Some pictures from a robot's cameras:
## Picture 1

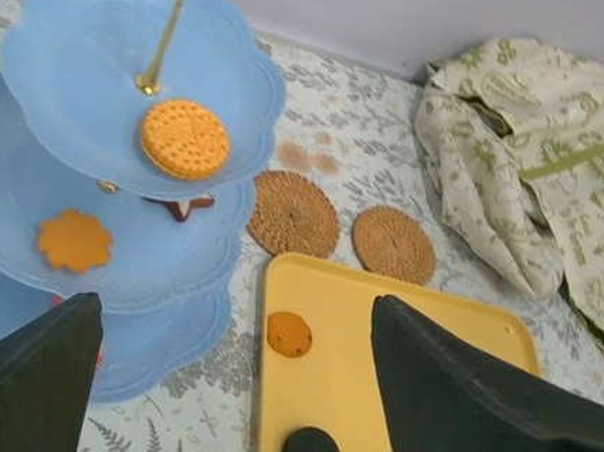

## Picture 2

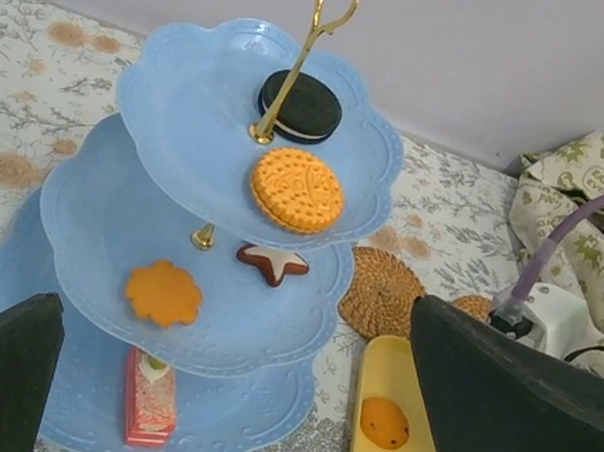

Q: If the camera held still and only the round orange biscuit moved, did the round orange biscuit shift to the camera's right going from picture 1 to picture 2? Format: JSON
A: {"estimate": "yes"}
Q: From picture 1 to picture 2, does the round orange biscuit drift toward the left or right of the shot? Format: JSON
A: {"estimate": "right"}
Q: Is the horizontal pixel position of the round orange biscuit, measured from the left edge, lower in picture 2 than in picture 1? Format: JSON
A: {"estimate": "no"}
